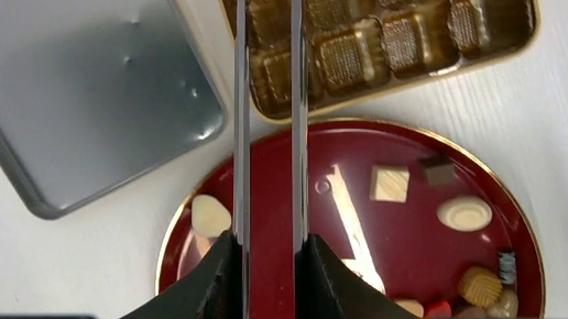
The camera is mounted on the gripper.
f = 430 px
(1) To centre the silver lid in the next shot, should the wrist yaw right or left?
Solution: left
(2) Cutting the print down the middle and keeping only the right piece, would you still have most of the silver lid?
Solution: no
